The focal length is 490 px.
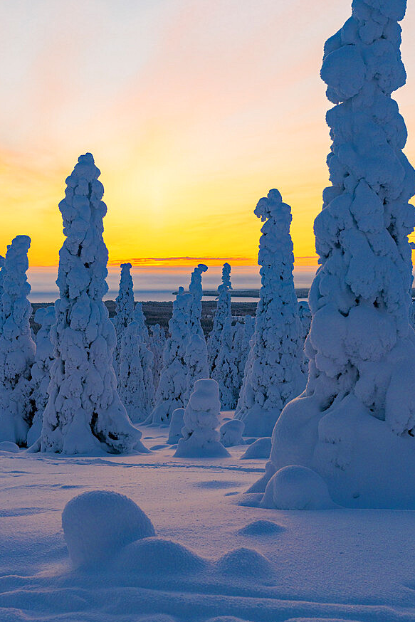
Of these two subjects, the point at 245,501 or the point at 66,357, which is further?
the point at 66,357

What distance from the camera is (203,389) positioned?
14192mm

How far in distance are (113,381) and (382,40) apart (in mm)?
11522

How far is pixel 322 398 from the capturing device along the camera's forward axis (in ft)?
21.7

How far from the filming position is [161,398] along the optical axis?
89.5 ft

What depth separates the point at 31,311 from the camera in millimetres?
22311

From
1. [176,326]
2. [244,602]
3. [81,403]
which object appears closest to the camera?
[244,602]

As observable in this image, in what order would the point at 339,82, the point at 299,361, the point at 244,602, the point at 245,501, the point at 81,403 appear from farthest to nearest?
the point at 299,361, the point at 81,403, the point at 339,82, the point at 245,501, the point at 244,602

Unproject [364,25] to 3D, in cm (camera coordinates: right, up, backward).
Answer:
(225, 409, -685)

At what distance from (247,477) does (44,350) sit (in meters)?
15.2

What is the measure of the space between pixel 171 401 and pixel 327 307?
21197 millimetres

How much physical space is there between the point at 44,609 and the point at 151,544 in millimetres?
750

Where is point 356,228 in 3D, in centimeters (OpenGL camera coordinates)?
(208, 115, -675)

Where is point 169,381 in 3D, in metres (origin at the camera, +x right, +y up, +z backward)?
(-2.05, -3.81, -26.62)

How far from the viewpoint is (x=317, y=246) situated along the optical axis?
22.8 feet

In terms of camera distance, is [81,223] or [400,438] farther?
[81,223]

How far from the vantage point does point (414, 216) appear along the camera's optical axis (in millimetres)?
6874

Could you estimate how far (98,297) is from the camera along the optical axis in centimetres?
1516

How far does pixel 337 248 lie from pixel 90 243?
9.71m

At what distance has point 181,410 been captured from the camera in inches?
731

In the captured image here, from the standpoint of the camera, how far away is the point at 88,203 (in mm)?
14847

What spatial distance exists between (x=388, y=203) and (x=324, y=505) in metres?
4.21

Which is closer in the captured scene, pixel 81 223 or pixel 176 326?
pixel 81 223
